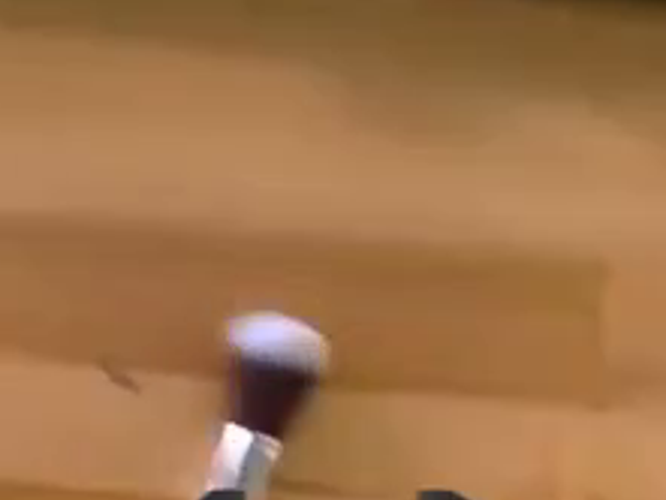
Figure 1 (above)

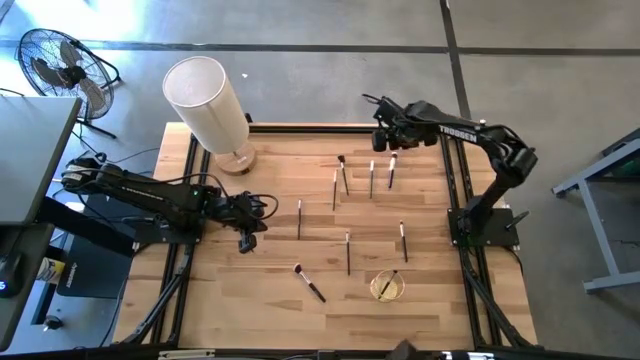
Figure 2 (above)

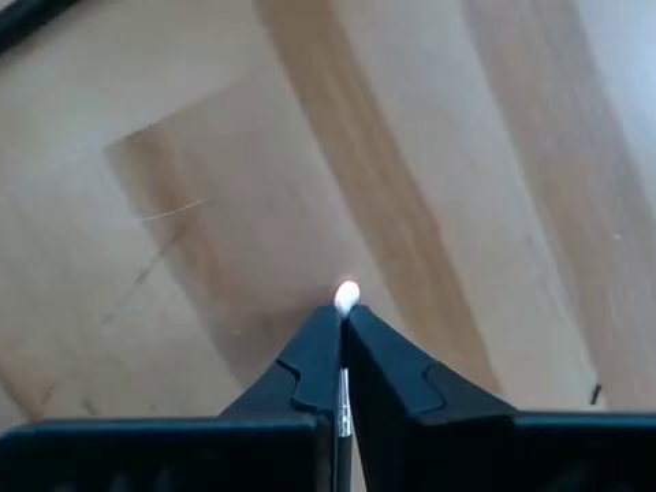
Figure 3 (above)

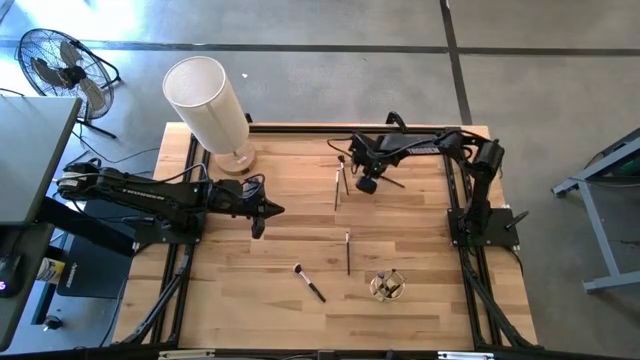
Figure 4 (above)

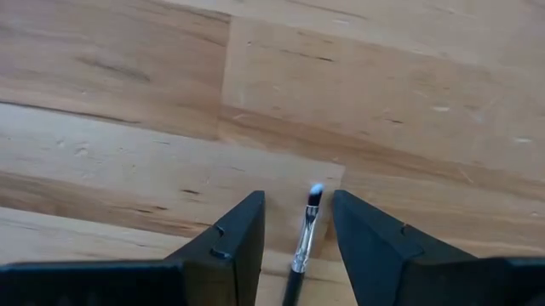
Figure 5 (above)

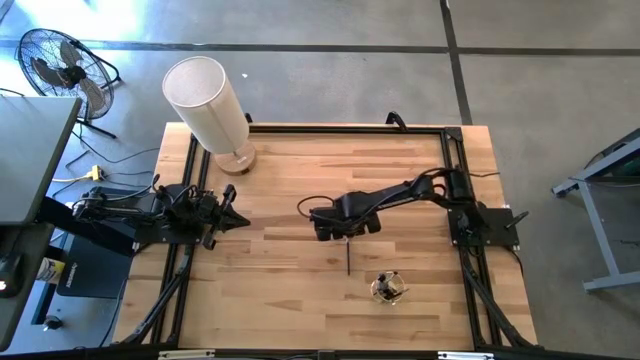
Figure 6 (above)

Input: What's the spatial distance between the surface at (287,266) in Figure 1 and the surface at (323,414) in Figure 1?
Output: 3 centimeters
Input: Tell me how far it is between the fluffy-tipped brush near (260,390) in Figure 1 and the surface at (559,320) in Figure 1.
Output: 7 centimeters
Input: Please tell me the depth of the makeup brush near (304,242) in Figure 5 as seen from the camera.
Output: 11 centimeters
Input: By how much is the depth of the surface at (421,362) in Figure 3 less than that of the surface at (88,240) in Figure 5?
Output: 4 centimeters
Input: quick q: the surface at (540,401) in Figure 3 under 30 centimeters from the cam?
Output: Yep
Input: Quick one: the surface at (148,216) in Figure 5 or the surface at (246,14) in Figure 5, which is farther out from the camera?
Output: The surface at (148,216) in Figure 5
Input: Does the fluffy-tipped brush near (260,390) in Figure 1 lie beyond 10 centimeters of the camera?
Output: Yep
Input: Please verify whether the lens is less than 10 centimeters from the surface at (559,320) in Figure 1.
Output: Nope
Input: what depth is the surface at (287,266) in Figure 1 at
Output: 22 centimeters
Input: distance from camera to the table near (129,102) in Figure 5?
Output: 10 centimeters
